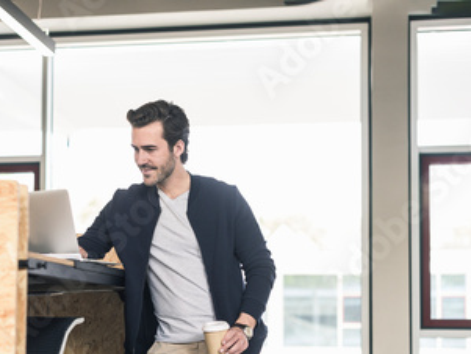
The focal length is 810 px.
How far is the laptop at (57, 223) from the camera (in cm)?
255.9
